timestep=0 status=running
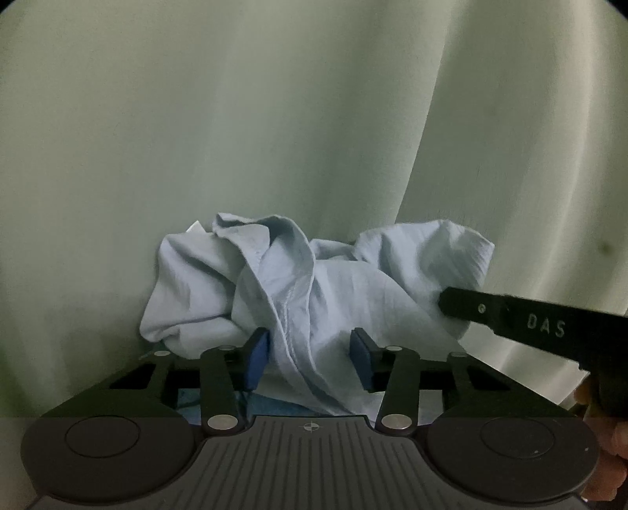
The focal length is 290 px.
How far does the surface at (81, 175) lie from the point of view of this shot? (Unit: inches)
5.7
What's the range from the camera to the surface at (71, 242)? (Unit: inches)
6.1
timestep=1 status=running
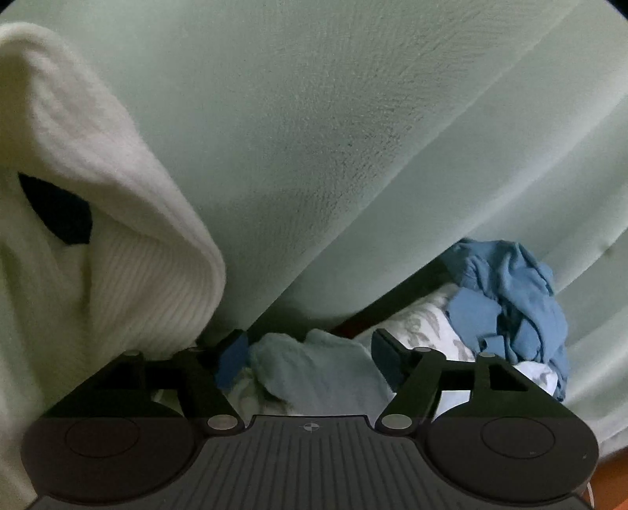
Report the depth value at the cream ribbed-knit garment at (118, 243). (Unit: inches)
3.4
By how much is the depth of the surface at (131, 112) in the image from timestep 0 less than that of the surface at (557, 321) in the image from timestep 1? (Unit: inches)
7.2
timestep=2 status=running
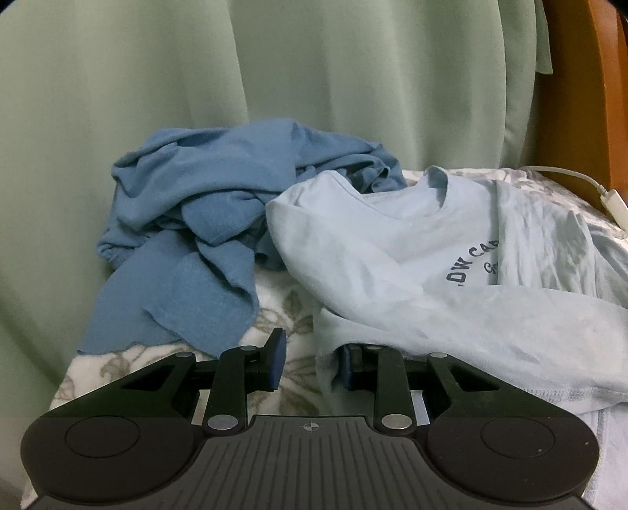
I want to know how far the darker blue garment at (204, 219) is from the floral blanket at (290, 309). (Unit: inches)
4.2
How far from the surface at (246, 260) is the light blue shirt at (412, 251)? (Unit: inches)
5.2
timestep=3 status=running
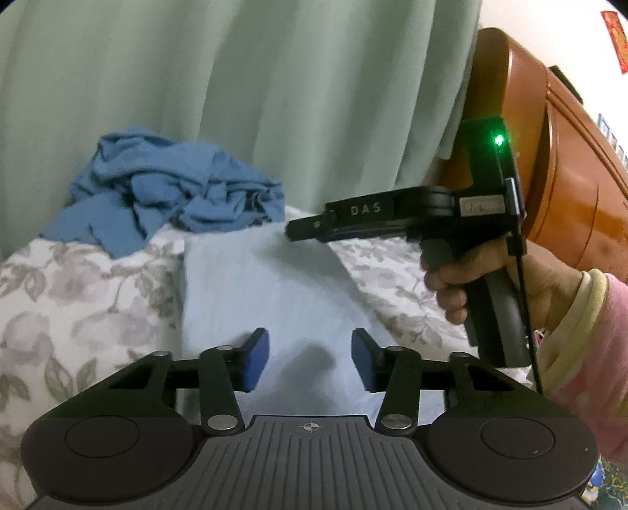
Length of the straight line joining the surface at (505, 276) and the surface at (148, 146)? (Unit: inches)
17.8
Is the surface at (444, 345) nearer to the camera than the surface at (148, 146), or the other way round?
surface at (444, 345)
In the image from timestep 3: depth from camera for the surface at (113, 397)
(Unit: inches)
2.4
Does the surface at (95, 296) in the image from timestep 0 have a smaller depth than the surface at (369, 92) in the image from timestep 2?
Yes
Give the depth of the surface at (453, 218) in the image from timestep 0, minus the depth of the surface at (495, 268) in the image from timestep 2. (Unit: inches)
3.9
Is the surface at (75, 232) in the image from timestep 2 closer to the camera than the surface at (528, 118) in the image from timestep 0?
No
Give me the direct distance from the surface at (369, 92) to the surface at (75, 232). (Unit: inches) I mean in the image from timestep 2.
16.3
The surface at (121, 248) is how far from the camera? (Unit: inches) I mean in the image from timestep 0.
7.7
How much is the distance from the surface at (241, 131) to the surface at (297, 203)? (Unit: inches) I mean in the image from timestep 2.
5.1
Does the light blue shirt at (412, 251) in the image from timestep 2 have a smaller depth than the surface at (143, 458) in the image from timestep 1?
No
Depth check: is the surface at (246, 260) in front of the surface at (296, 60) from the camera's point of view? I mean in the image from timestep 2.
Yes
